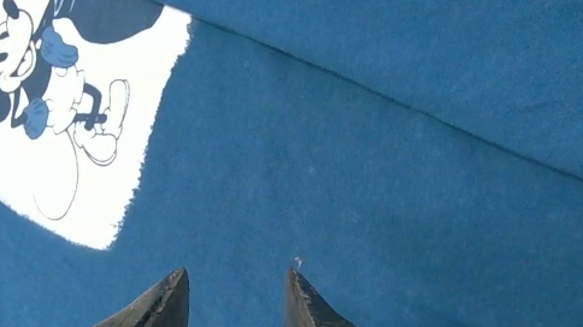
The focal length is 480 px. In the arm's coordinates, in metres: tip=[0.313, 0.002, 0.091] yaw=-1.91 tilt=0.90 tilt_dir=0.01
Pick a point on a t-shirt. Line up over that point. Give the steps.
T-shirt: at (390, 117)
Where the gripper would land: (309, 255)
Gap right in the image ≈ 0.036 m
Gap up in the image ≈ 0.061 m
Image right, in the arm's axes = (cos(yaw), sin(yaw)) = (cos(-1.91), sin(-1.91)) = (-0.333, -0.943)
Image up, in the arm's axes = (-sin(yaw), cos(yaw)) = (0.943, -0.333)
Move = gap right × image right + gap up × image up = 0.036 × (-0.333, -0.943) + 0.061 × (0.943, -0.333) = (0.046, -0.054) m
Goal = tip + move = (0.313, 0.002) + (0.046, -0.054) = (0.359, -0.052) m
Distance to move = √(0.046² + (-0.054)²) = 0.071 m
Lined up before the move (within 0.02 m)? 0.071 ≥ 0.02, so no
